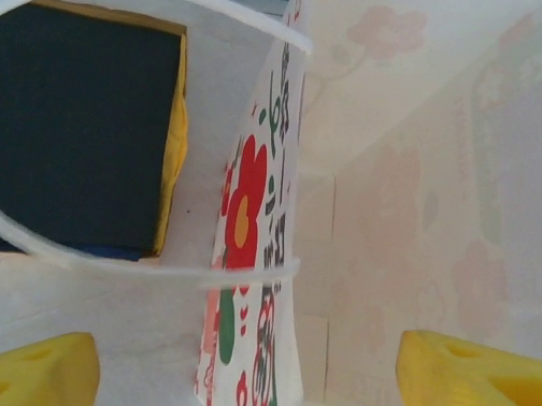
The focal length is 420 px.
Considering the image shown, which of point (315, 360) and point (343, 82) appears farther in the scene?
point (315, 360)

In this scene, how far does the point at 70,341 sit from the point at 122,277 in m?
0.278

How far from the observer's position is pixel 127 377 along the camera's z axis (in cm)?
32.7

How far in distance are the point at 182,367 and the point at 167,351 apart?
0.70 inches

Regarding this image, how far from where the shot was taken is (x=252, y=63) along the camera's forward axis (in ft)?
1.427

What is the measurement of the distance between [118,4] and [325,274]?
1.102 ft

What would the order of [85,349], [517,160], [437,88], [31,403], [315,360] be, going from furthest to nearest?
[315,360], [437,88], [517,160], [85,349], [31,403]

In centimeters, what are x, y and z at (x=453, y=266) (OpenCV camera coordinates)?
(10.2, 3.6, 24.4)

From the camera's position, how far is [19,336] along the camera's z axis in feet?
1.026

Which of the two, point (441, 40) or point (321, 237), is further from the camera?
point (321, 237)

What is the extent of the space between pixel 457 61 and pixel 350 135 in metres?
0.119

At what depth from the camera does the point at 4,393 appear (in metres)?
0.063

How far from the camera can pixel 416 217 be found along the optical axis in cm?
28.6

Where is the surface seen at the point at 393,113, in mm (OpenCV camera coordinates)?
(87, -65, 308)

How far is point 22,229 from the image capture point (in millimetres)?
283

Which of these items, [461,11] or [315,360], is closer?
[461,11]

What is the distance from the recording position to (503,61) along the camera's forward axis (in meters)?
0.215

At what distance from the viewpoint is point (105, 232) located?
29.8 centimetres

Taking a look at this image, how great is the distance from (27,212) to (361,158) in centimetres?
27.3

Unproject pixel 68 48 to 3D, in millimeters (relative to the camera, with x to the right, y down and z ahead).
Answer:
(-168, -128, 335)

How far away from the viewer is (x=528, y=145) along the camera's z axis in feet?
0.647

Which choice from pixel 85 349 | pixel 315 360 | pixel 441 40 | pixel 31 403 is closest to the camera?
pixel 31 403

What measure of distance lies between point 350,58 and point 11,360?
0.229 metres
